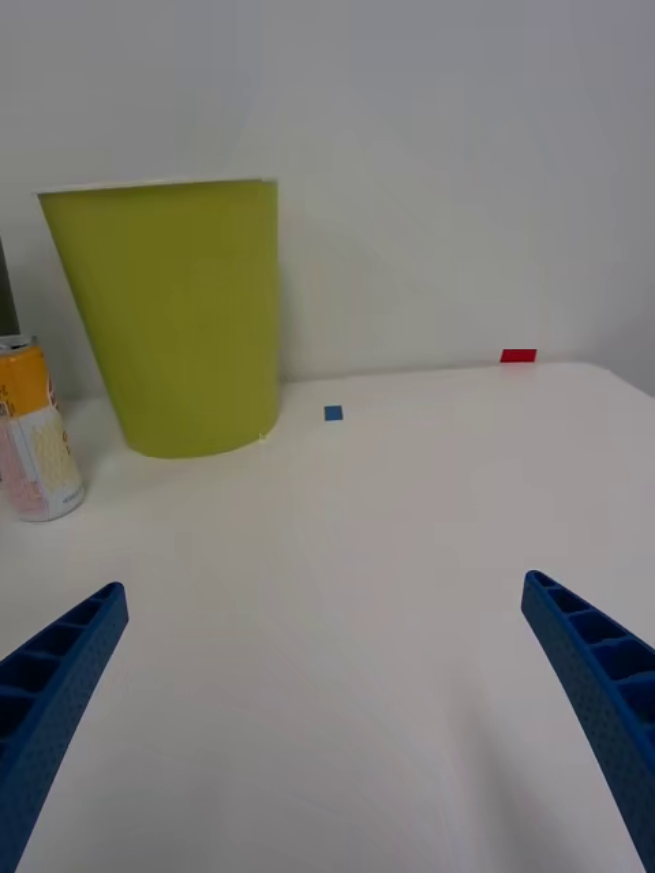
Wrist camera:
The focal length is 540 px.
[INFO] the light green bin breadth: 17 centimetres
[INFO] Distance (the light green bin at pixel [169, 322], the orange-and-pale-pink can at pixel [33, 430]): 13 centimetres
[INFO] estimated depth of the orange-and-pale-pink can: 38 centimetres
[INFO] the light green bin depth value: 42 centimetres
